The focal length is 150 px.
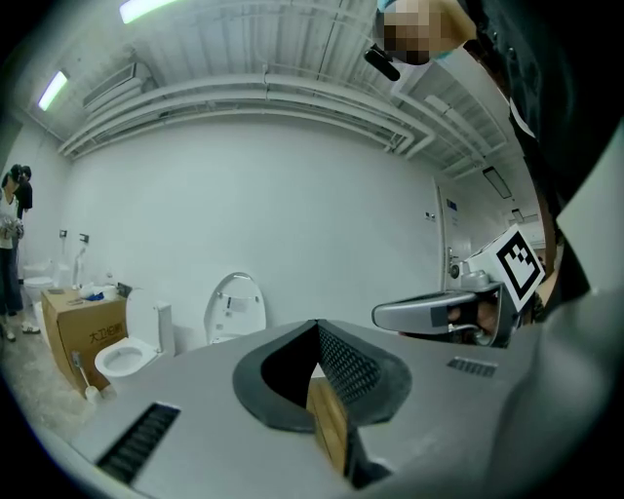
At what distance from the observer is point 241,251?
108.1 centimetres

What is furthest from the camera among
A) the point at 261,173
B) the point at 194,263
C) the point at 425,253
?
the point at 425,253

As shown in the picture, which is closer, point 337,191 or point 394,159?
point 337,191

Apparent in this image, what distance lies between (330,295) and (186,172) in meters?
1.75

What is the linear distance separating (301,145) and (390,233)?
48.58 inches

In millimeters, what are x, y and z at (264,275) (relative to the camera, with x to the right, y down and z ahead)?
(-372, 208, 1093)

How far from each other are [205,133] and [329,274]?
193.7cm

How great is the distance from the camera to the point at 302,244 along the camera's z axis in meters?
1.18

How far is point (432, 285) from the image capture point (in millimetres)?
1390

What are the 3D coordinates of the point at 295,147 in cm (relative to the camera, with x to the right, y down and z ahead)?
(-16.7, -98.5, 126.8)

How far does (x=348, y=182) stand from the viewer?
1.32 m

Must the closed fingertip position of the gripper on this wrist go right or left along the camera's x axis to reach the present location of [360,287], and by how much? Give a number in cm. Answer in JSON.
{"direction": "right", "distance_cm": 40.3}

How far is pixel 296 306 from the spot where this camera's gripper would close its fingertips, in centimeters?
108.7

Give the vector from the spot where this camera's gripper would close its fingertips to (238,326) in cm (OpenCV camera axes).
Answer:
(-53.4, 50.3, 79.2)

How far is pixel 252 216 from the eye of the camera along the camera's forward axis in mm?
1126

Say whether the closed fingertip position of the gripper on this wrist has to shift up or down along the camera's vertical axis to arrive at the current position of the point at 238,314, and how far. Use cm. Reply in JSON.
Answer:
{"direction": "down", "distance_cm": 41.7}

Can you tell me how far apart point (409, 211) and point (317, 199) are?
3.399ft

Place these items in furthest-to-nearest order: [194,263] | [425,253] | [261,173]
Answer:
[425,253], [261,173], [194,263]

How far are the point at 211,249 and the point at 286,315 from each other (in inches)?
31.24

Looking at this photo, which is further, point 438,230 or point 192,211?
point 438,230

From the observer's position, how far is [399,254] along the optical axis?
4.396ft

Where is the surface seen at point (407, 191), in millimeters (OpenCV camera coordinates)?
(1079, -655, 1463)

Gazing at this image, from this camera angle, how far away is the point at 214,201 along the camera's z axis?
3.553 ft

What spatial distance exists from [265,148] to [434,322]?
160.7 centimetres

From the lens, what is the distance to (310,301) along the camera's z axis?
1.13 m

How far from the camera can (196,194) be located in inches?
41.69

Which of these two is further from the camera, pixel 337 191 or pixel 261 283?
pixel 337 191
